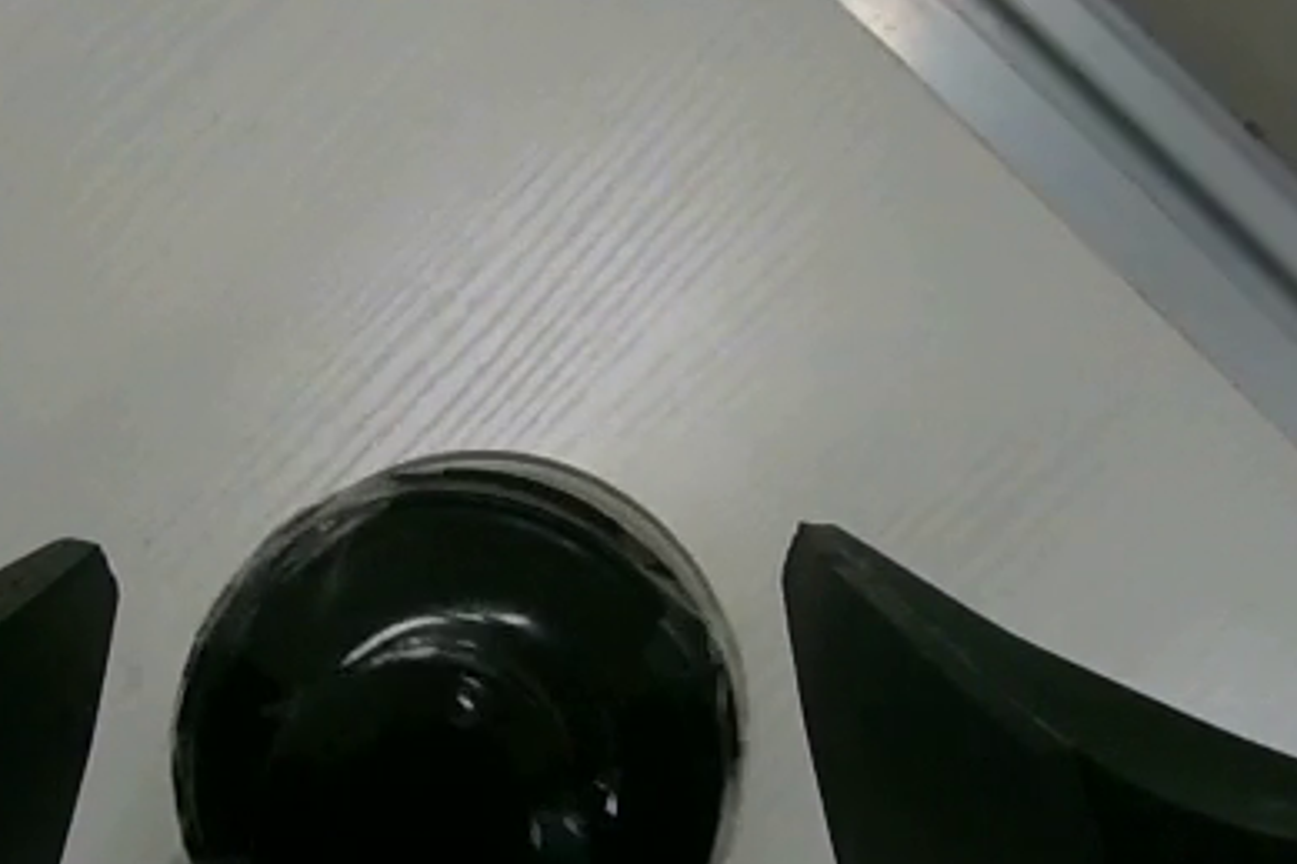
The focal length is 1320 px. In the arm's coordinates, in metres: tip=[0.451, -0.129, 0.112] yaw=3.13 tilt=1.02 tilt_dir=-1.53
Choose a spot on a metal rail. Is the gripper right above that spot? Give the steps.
Metal rail: pixel (1018, 18)
Spot straight below the gripper: (445, 565)
Offset right in the picture ≈ 0.098 m
Offset up in the picture ≈ 0.101 m
Picture right, in the arm's axes = (cos(yaw), sin(yaw)) = (cos(3.13), sin(3.13)) = (-1.000, 0.012)
Picture up, in the arm's axes = (-sin(yaw), cos(yaw)) = (-0.012, -1.000)
Move = offset right · picture right + offset up · picture up = 0.098 · (-1.000, 0.012) + 0.101 · (-0.012, -1.000) = (-0.099, -0.100) m
Target = tip + move = (0.451, -0.129) + (-0.099, -0.100) = (0.352, -0.229) m
Length of the move = √((-0.099)² + (-0.100)²) = 0.141 m
Lined up (within 0.02 m)? 0.141 ≥ 0.02, so no
